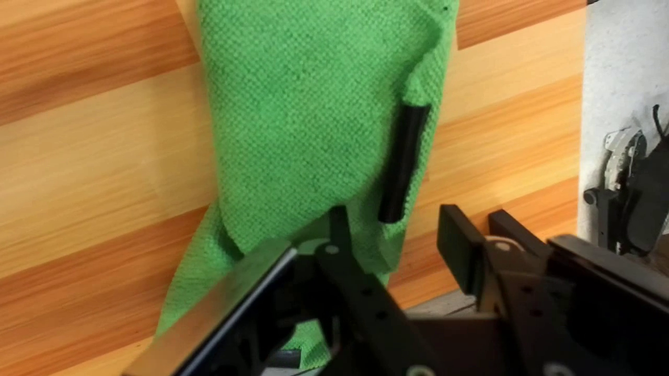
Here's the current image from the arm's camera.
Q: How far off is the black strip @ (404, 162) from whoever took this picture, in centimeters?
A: Roughly 16.6 cm.
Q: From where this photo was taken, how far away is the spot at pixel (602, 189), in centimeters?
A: Roughly 94.6 cm.
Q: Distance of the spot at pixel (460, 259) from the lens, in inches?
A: Roughly 6.0 in.
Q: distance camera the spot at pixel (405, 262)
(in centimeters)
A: Roughly 22.0 cm.
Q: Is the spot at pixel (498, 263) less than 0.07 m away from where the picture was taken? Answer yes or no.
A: No.
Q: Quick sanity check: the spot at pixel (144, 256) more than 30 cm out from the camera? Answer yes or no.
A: No.
